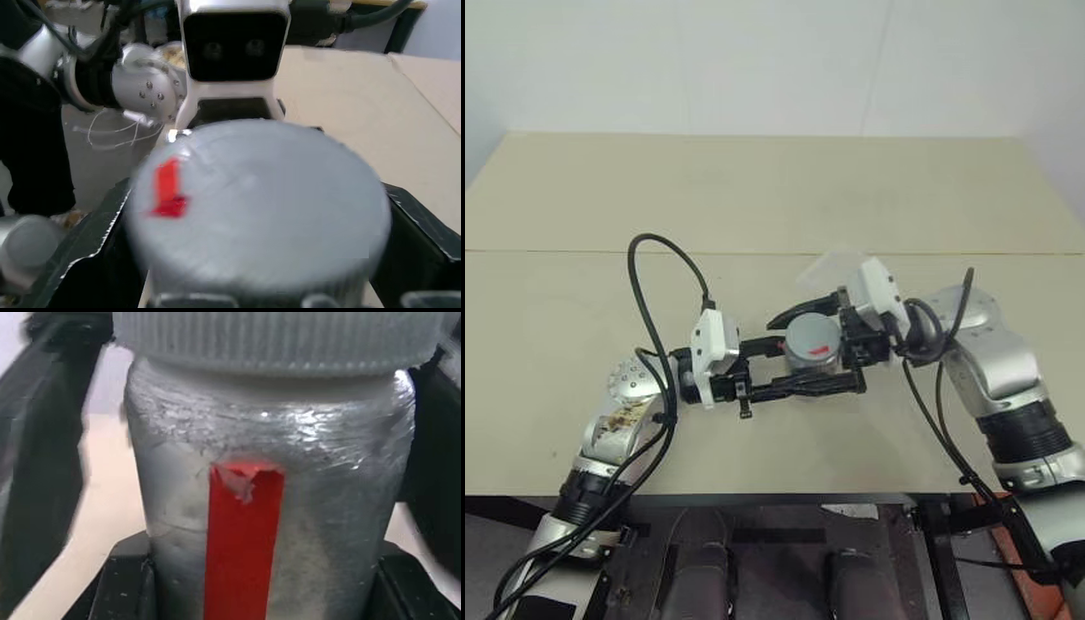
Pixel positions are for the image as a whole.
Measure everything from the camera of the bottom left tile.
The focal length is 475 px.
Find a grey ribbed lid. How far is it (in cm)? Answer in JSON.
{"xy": [284, 318], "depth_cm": 5.3}
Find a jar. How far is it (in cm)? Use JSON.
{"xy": [266, 588], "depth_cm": 6.6}
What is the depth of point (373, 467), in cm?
6.2
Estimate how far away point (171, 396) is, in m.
0.06
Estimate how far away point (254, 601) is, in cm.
6.7
